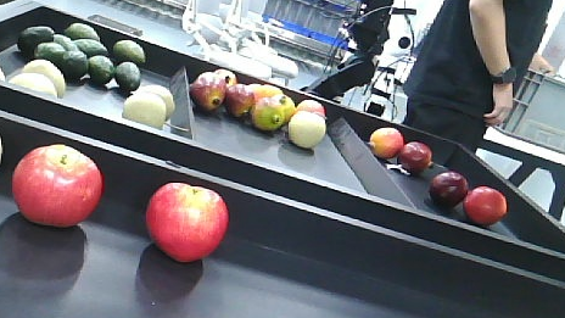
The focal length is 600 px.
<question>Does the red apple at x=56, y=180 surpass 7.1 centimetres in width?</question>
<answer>Yep</answer>
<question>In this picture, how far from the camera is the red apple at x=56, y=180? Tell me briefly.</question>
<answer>Roughly 65.9 centimetres from the viewpoint.</answer>
